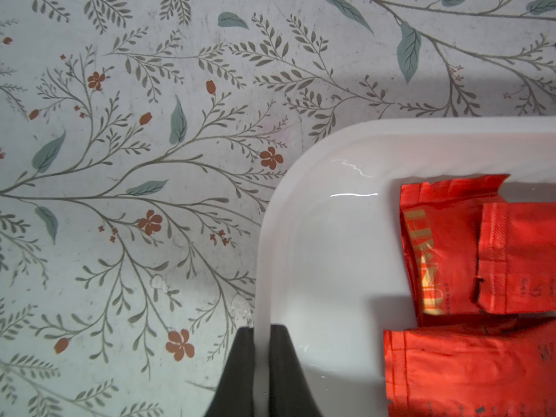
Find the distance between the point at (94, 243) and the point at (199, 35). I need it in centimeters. 15.5 cm.
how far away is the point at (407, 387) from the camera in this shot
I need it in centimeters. 12.4 cm.
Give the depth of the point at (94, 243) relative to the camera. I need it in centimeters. 15.7 cm.
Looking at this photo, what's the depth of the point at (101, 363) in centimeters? 15.0 cm.
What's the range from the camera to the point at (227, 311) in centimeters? 14.9 cm.
